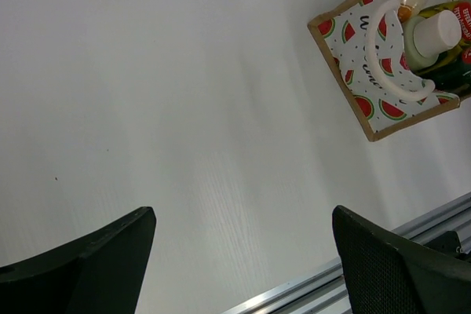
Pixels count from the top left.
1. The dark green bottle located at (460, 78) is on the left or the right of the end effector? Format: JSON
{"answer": "right"}
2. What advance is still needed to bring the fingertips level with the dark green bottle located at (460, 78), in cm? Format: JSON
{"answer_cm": 27.4}
